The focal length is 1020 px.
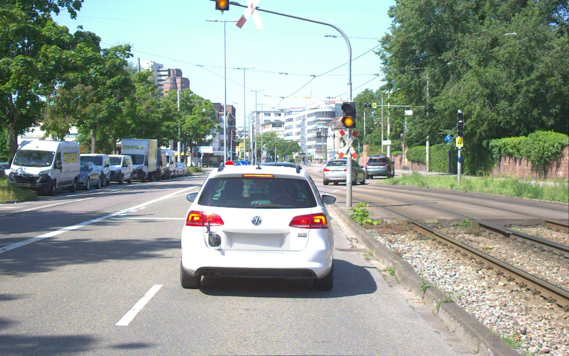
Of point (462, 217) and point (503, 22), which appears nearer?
point (462, 217)

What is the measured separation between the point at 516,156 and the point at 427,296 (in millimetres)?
54108

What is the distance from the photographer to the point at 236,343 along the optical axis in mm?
8382

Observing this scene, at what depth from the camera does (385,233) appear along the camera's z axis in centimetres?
2056

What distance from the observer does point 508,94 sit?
67.1m

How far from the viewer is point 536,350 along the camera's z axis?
795 centimetres

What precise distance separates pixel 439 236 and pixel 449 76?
54.0 meters

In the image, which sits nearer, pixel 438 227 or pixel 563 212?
pixel 438 227

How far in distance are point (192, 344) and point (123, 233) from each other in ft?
38.4

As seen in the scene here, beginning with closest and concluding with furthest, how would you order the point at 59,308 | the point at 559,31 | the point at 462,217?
the point at 59,308
the point at 462,217
the point at 559,31

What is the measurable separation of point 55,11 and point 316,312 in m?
42.8

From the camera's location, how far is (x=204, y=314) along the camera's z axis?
9.87m

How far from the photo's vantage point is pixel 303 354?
7880 millimetres

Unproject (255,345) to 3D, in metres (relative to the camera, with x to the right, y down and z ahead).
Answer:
(-0.22, 1.37, 8.23)

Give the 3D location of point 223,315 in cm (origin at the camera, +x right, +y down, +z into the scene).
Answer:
(-58, 137, 994)

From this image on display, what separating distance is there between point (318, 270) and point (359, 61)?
1944 cm

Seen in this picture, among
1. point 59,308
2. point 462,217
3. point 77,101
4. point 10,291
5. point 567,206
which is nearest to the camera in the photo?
point 59,308

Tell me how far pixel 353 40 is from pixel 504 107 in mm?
40049

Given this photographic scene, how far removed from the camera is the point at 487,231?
20708mm

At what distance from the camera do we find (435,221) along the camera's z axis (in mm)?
23324

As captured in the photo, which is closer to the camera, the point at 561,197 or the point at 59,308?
the point at 59,308

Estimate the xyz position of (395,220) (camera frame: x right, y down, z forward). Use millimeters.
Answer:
(2592, 1061, 23406)

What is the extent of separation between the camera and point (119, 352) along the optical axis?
26.1 feet
